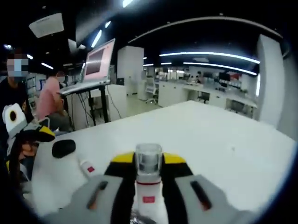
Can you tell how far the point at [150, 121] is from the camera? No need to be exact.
The point at [150, 121] sits about 18 in away.
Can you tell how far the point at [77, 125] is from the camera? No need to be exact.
The point at [77, 125] sits about 57 in away.
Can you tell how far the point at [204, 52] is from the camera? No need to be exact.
The point at [204, 52] sits about 133 in away.
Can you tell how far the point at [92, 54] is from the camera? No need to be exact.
The point at [92, 54] sits about 21 in away.
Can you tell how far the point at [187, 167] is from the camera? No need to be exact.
The point at [187, 167] sits about 3 in away.
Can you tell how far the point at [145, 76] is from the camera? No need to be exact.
The point at [145, 76] sits about 152 in away.
